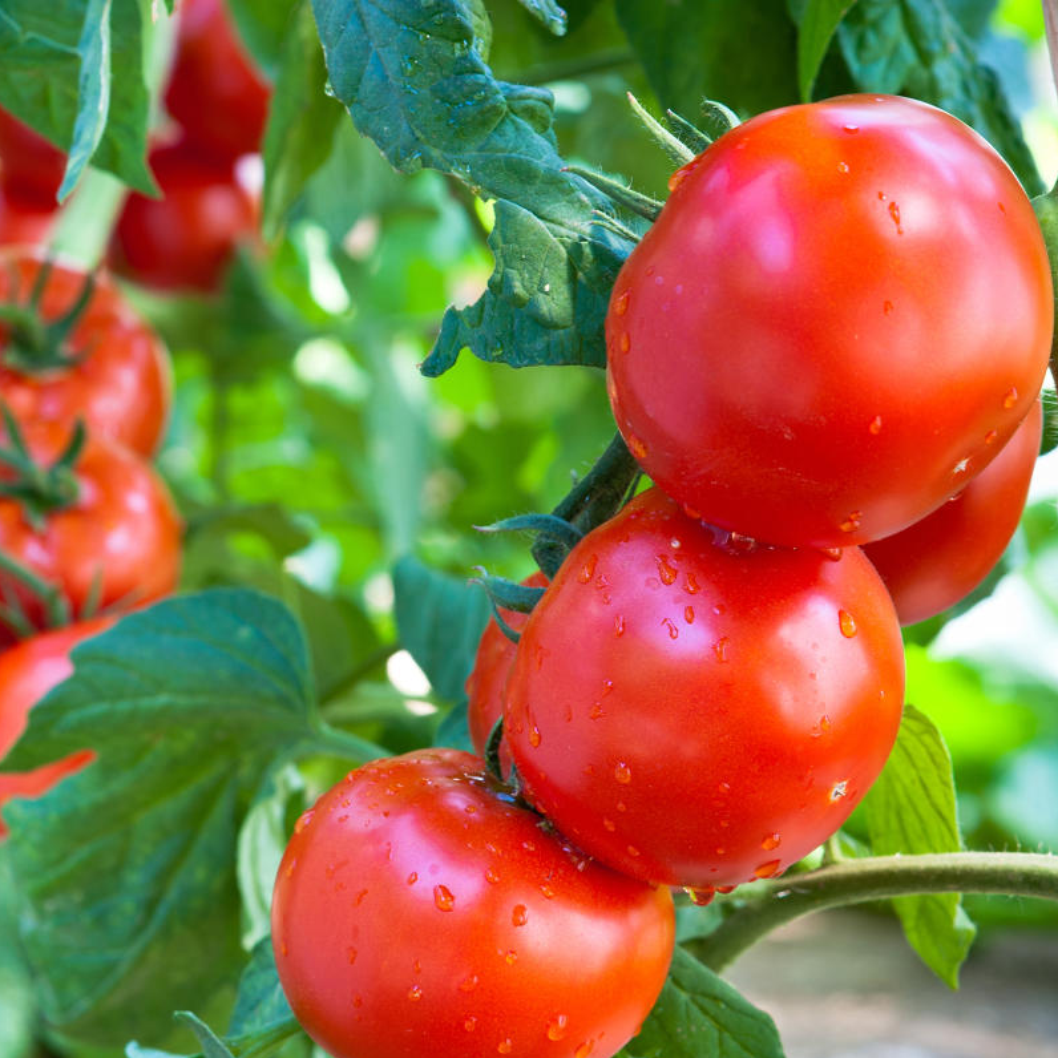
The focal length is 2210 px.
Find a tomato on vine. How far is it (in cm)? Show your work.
Position in the image: (830, 322)
Edges: (674, 497), (989, 146)
Span in pixels = √((989 − 674)² + (497 − 146)²) = 472 px
Real span ≈ 6.9 cm
Depth = focal length × real span ÷ span in pixels = 2210 × 6.9 ÷ 472 = 32.3 cm
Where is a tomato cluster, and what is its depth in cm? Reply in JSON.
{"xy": [697, 606], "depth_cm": 33.7}
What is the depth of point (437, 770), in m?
0.375
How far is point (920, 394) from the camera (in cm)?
32.1
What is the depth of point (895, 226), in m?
0.320
